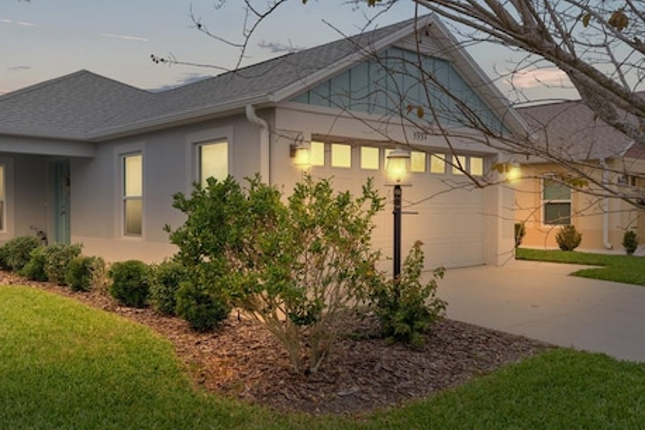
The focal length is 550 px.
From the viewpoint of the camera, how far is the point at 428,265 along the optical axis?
471 inches

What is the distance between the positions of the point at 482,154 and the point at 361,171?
4.03 m

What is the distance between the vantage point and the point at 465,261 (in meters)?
12.9

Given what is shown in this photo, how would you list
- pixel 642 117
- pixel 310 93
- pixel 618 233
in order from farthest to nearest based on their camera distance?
pixel 618 233 > pixel 310 93 > pixel 642 117

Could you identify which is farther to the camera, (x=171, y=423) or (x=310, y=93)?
(x=310, y=93)

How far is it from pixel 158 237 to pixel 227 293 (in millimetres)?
6326

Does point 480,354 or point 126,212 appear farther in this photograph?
point 126,212

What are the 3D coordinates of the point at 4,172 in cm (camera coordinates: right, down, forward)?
(-808, -108, 1332)

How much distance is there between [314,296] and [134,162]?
796 cm

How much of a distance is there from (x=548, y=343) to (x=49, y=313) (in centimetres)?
618

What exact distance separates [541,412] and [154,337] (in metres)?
3.99

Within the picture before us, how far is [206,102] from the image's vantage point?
1000cm

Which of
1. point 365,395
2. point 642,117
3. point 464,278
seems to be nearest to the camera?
point 642,117

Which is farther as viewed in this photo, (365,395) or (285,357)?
(285,357)

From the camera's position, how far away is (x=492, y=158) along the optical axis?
43.7 feet

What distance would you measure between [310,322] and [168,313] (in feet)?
10.9

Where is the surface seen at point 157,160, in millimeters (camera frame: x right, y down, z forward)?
(-3277, -1086, 10619)

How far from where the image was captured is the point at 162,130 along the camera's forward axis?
10498 millimetres

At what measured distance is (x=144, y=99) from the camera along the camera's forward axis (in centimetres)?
1449

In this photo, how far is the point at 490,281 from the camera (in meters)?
10.9

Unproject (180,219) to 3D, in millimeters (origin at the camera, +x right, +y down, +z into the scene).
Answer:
(-2676, 80, 10158)

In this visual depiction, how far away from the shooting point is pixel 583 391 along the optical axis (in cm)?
483

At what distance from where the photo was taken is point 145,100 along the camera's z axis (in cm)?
1411
